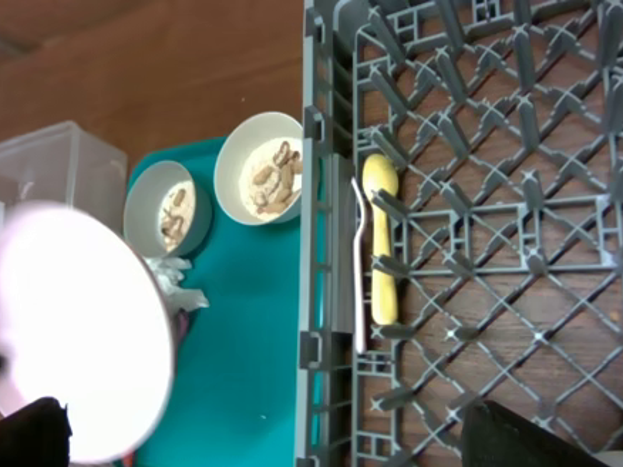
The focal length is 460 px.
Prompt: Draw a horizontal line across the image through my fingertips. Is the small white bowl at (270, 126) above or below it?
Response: Above.

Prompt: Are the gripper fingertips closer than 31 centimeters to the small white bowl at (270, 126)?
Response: No.

